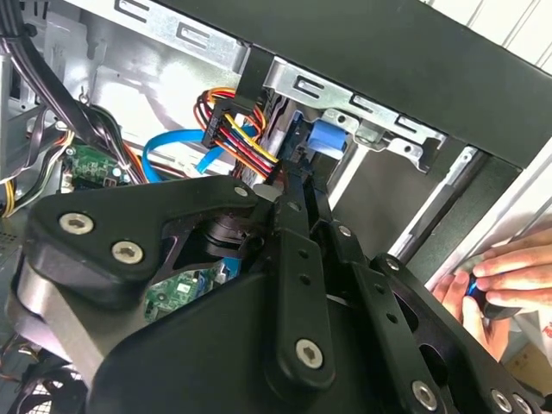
How far away from the viewer does the spot at x=119, y=31 sit in centimetres? Leave out the unit.
Answer:
27.0
how far the spot at x=119, y=31 from the spot at x=34, y=150
Report lengths in centimetres. Leave out the unit.
Answer:
11.6
Order the spot at x=486, y=198 and the spot at x=34, y=150 by distance to the camera: which is closest?
Answer:
spot at x=486, y=198
From the camera's point of view, is the spot at x=103, y=290 or the spot at x=19, y=167 farther away?
Answer:
spot at x=19, y=167
Please compare the spot at x=520, y=227 and the spot at x=238, y=26 and say which is nearer to the camera.
Answer:
spot at x=238, y=26
Measure the spot at x=103, y=290 to the spot at x=486, y=198, straight line. Report lengths in centimetres. Leave out the unit.
Answer:
16.1
